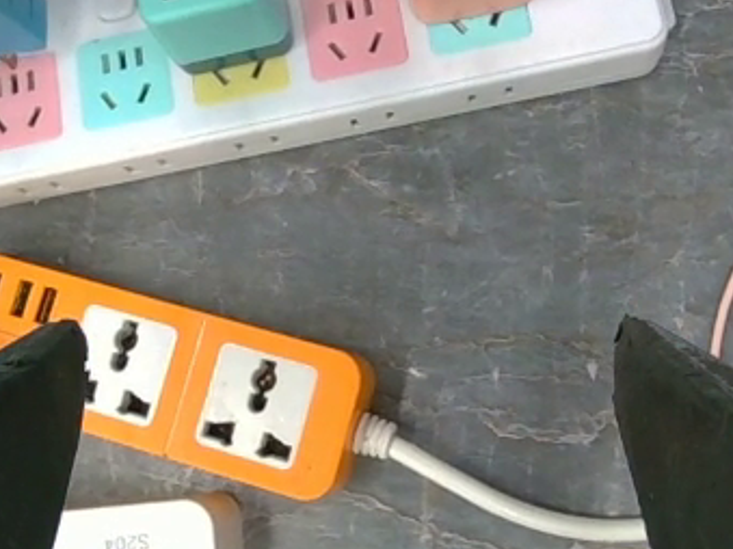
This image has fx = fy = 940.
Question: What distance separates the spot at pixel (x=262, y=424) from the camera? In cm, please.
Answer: 30.1 centimeters

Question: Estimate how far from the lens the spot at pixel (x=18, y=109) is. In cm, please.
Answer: 33.3 centimeters

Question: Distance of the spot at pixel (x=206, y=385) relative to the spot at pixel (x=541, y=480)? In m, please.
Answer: 0.116 meters

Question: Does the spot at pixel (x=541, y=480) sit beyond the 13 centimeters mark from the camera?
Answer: yep

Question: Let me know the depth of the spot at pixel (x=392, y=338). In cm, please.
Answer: 33.0 centimeters

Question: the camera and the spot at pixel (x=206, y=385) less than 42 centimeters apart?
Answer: yep

